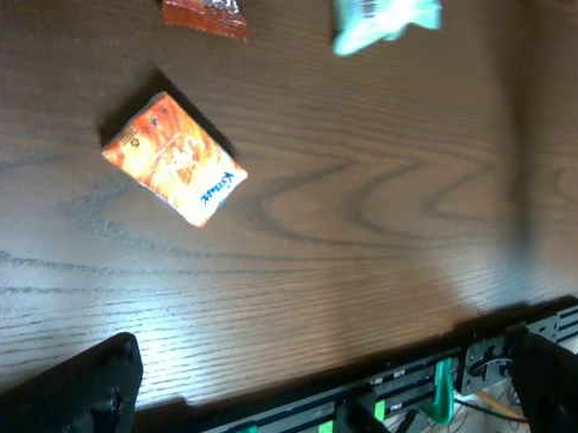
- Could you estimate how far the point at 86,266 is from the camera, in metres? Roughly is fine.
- About 0.26 m.
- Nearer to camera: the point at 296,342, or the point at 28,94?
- The point at 28,94.
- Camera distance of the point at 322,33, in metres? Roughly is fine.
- About 0.31 m.
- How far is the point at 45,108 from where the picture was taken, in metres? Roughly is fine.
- About 0.24 m.
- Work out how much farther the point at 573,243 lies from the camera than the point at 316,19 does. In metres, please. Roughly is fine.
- About 0.25 m.
